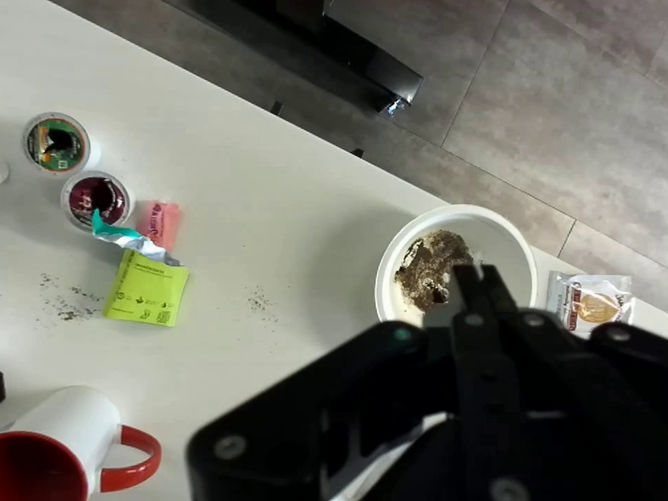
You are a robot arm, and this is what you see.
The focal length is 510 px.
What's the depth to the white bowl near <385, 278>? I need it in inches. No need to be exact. I'd say 18 inches.
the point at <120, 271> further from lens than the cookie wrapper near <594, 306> no
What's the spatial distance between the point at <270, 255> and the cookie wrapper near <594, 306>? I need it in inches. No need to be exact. Straight line: 13 inches.
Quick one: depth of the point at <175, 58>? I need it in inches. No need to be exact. Maybe 50 inches.
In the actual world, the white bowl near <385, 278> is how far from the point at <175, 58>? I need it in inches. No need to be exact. I'd say 42 inches.
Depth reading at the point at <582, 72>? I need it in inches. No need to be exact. 54 inches.
